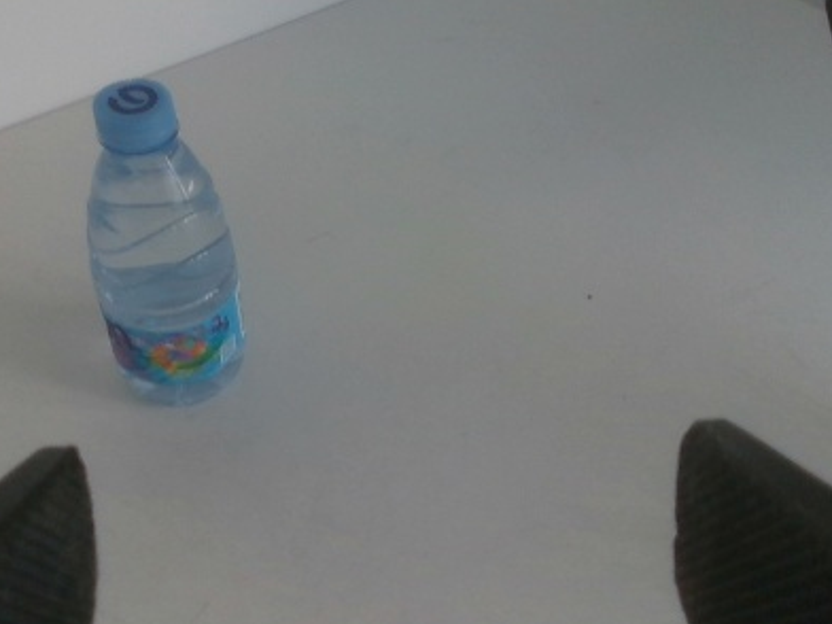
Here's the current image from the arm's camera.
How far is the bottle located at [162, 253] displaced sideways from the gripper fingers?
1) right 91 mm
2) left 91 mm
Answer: 2) left 91 mm
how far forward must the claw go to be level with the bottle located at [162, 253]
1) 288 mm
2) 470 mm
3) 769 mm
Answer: 1) 288 mm
